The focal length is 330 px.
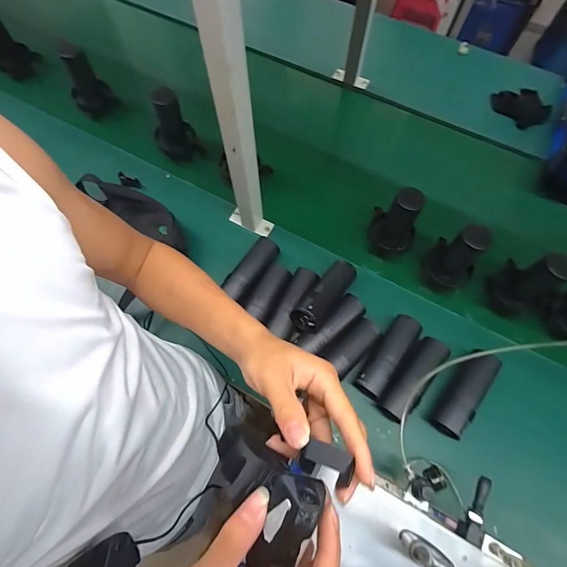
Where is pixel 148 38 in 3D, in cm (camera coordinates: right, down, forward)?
(-46.9, -85.0, 114.3)

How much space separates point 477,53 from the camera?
1.007 m

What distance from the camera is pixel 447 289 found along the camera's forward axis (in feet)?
2.301

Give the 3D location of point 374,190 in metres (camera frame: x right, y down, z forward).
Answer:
(0.226, -0.232, 0.822)

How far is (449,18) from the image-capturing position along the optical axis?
56.67 inches

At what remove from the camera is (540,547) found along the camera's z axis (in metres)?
0.527

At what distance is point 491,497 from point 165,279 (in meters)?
0.633

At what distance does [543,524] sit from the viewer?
1.788 feet

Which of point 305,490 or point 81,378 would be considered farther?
point 81,378

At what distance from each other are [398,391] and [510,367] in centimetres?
24.9

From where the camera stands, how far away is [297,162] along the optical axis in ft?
2.741

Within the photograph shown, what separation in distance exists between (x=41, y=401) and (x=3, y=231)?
112 mm

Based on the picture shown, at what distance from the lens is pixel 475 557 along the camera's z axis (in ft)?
1.405

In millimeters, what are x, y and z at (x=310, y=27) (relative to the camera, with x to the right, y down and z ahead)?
(102, -950, 1223)

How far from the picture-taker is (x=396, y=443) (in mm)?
590

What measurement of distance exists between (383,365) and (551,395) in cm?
34.3

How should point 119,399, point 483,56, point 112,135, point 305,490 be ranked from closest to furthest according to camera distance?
point 305,490
point 119,399
point 112,135
point 483,56

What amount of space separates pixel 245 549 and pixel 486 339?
619 millimetres

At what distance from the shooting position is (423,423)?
61.6 centimetres

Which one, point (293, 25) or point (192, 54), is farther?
point (293, 25)

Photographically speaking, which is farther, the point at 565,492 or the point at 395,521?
the point at 565,492

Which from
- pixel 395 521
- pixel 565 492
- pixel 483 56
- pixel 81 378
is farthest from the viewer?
pixel 483 56

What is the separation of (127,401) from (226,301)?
0.131 meters
